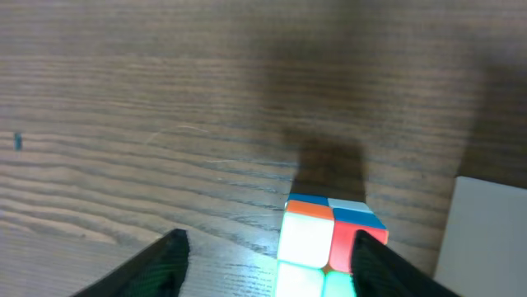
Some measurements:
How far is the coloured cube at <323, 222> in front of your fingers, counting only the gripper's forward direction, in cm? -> 2.9cm from the fingertips.
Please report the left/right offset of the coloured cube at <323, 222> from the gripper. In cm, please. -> About 2.8cm to the right, I think.
